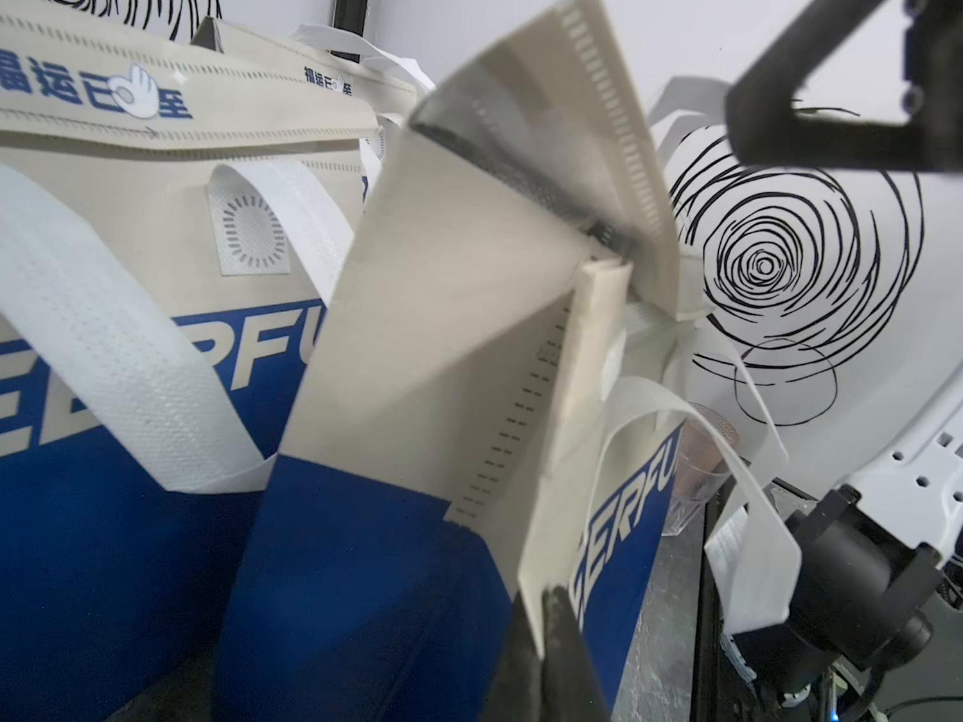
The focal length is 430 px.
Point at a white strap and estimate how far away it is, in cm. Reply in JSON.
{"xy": [35, 256], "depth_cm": 10.2}
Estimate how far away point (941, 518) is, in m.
0.26
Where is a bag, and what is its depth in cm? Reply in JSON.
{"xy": [116, 211], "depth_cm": 14.1}
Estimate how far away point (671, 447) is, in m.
0.15
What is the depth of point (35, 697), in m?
0.15
